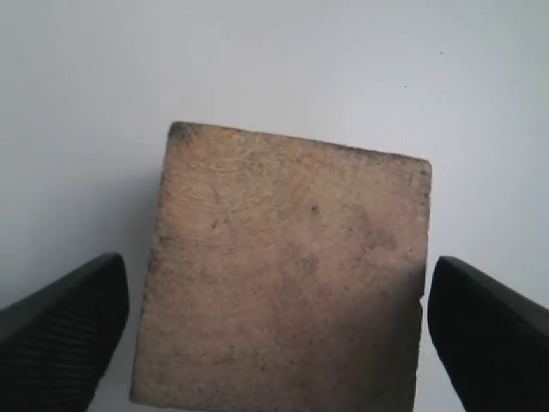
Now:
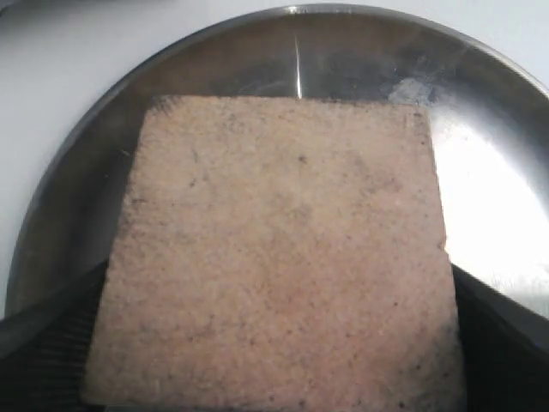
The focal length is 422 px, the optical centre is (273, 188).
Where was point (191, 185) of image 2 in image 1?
moved
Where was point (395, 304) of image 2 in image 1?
moved
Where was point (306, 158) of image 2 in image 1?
moved
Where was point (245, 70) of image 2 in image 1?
out of view
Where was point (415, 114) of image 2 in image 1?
moved
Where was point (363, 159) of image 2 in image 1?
moved
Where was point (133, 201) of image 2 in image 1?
moved
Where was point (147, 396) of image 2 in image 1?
moved
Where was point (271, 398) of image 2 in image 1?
moved
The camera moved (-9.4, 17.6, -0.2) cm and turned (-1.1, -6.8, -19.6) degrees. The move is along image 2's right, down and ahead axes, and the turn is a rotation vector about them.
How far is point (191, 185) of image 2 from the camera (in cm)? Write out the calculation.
Same point in image 1: it moved, so can't triangulate
Depth ~ 10.7 cm
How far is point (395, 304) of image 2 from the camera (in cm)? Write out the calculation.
Same point in image 1: it moved, so can't triangulate
Depth ~ 9.5 cm
